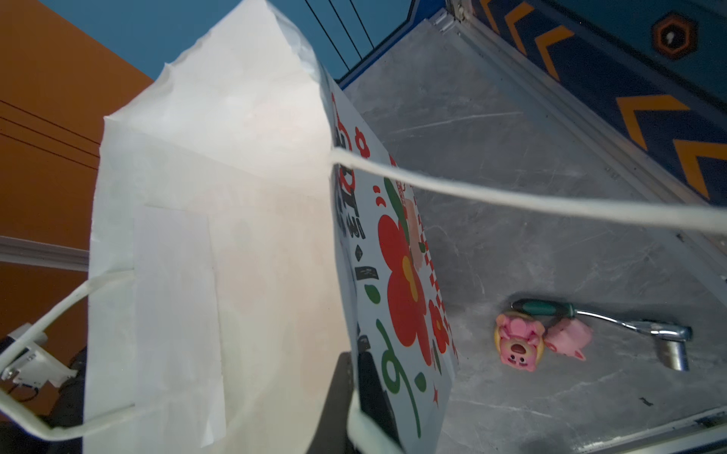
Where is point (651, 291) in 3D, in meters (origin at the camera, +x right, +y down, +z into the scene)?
(0.329, 0.075, 0.282)

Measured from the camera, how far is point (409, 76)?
547 millimetres

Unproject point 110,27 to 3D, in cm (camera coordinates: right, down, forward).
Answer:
(-41.2, -30.5, 42.8)

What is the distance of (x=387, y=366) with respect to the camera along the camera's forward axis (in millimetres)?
102

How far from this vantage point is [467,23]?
0.547 m

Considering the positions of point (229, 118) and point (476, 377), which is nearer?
point (229, 118)

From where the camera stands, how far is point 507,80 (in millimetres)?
449

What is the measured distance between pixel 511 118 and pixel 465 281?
0.850ft

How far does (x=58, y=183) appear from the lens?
59.7cm

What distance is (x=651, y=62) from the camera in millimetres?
285

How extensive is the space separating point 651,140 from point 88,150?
101.1 centimetres

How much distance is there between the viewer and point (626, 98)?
0.336m

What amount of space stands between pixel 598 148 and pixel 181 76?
49.8cm

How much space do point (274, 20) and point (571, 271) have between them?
0.399 metres

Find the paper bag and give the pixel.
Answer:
(220, 235)

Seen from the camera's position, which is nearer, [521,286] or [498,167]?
[521,286]

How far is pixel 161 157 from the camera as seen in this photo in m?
0.164

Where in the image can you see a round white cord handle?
(511, 201)

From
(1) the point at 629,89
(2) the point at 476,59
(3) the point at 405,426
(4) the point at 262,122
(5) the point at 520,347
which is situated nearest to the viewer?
(3) the point at 405,426
